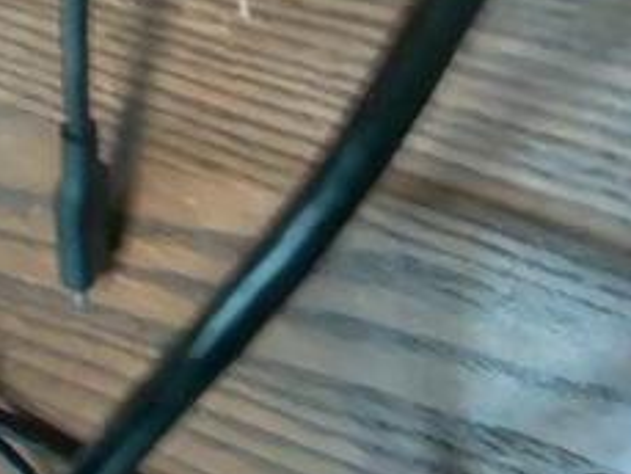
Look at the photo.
**Question:** Which is the more faraway one, the spot at pixel (574, 301) or the spot at pixel (210, 254)? Format: JSON
**Answer:** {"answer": "spot at pixel (210, 254)"}

**Question:** If I'm looking through this camera, how far away is the spot at pixel (535, 202) (mm)? Format: JSON
**Answer:** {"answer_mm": 120}

**Question:** How far away from the viewer does the spot at pixel (445, 373) sit (mm)? Format: JSON
**Answer:** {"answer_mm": 138}

**Question:** What's the camera depth reading for the spot at pixel (563, 304) (mm)? Format: JSON
**Answer:** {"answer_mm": 124}

**Question:** Is the spot at pixel (400, 467) farther from the camera than the spot at pixel (119, 340), or is it the other way around? Format: JSON
**Answer:** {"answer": "spot at pixel (119, 340)"}

**Question:** How far is it from the spot at pixel (119, 340) over to the spot at pixel (445, 373) (mm)? Format: JSON
**Answer:** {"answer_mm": 69}

